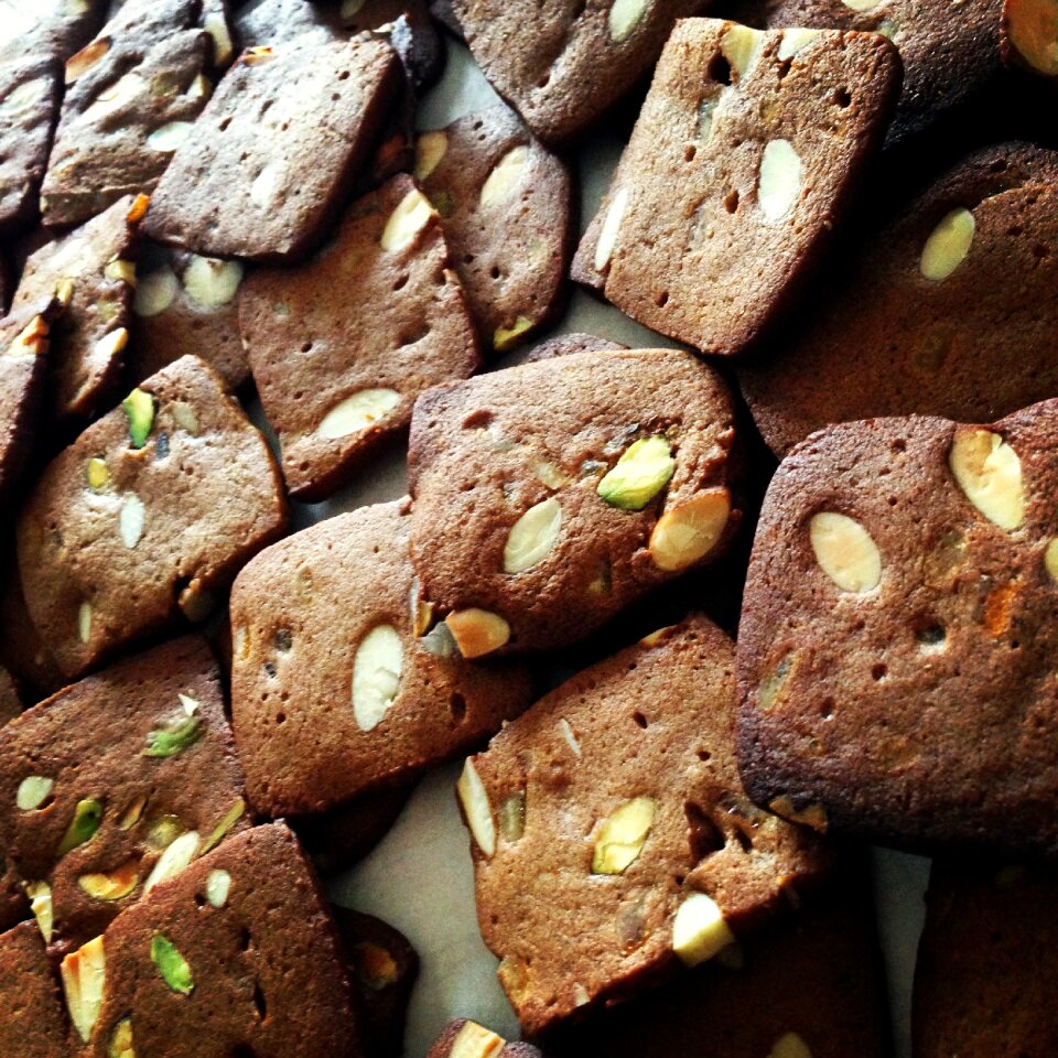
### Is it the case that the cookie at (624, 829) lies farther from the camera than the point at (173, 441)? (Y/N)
N

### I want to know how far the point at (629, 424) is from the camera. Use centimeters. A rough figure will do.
Roughly 27 centimeters

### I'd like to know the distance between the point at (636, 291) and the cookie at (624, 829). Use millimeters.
Roughly 89 millimeters

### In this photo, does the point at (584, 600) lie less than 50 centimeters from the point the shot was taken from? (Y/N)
Y

